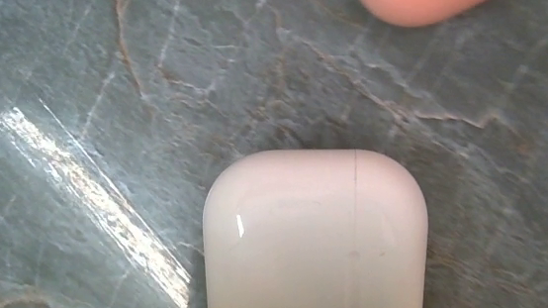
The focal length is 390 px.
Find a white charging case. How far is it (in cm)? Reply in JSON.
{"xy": [315, 233], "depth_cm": 7.1}
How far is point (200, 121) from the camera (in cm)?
9.1
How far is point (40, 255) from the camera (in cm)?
9.6
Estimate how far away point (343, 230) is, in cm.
7.1
